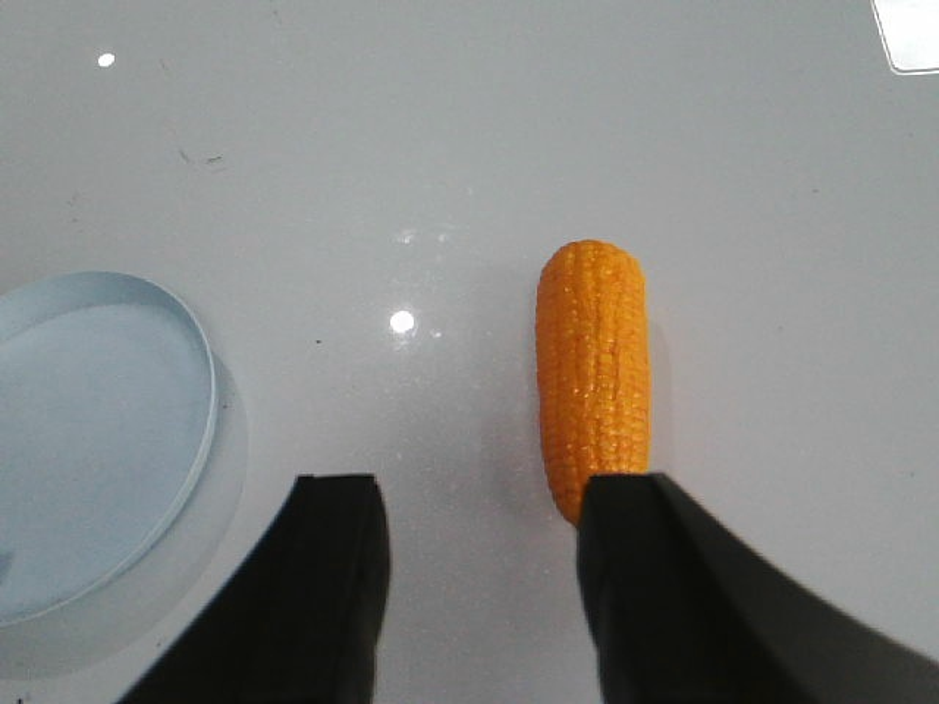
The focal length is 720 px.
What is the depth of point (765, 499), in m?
0.309
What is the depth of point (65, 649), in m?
0.324
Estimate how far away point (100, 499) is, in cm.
35.4
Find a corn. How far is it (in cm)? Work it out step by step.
Position in the image: (592, 336)
Edge pixels: (539, 385), (649, 378)
Apparent size = sqrt((649 - 539)^2 + (385 - 378)^2) = 110 px
Physical size ≈ 4.7 cm
Depth = focal length * physical size / apparent size = 720 * 4.7 / 110 = 30.8 cm
